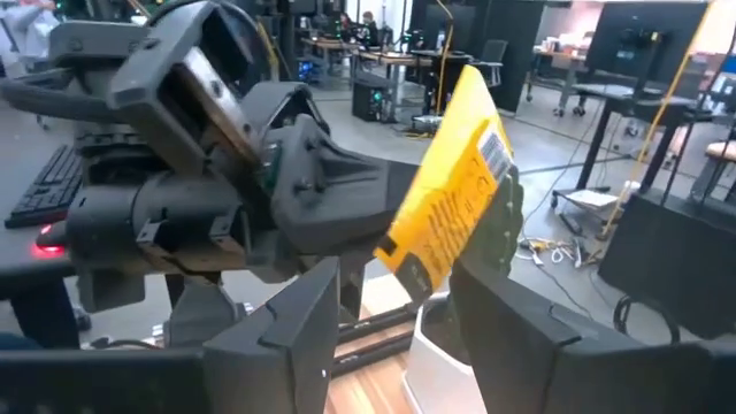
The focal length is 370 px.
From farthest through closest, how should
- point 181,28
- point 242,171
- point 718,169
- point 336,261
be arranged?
1. point 718,169
2. point 242,171
3. point 181,28
4. point 336,261

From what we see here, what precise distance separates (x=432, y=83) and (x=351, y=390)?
4.88 meters

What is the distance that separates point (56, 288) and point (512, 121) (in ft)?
19.46

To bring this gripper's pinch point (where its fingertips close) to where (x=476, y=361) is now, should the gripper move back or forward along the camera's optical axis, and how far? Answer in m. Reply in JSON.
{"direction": "back", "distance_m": 0.019}

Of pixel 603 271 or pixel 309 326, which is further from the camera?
pixel 603 271

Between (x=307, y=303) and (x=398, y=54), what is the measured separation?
531.7 centimetres

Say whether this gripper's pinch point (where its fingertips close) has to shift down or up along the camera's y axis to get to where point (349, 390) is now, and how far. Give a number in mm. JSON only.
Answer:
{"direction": "down", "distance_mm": 240}

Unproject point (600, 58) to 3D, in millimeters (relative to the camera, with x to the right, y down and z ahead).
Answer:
(1648, -1061, 2567)

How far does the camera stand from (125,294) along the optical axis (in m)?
0.22

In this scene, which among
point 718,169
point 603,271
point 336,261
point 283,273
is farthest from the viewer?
point 603,271

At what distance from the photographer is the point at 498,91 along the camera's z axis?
235.43 inches

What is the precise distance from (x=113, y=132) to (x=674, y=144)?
11.658 ft

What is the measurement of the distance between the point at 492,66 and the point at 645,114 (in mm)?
3849

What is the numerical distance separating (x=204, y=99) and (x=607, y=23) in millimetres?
3173

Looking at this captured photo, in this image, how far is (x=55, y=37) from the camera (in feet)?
0.65

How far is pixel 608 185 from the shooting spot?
10.947 ft

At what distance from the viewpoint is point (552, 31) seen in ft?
19.53

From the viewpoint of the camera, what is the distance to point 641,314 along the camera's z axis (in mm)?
1935

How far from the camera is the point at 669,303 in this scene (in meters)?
1.91

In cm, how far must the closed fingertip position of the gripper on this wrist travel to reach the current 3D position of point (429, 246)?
1.9

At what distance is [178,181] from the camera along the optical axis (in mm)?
182

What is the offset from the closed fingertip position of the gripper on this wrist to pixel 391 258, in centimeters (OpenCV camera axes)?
(-0.2, -0.4, 0.5)

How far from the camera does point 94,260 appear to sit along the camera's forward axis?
198 mm

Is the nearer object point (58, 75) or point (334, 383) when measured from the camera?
point (58, 75)

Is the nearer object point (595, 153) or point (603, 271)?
point (603, 271)

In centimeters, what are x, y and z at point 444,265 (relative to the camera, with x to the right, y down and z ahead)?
(2.9, 2.0, 13.5)

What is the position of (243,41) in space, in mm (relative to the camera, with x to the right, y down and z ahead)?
(-48, -67, 147)
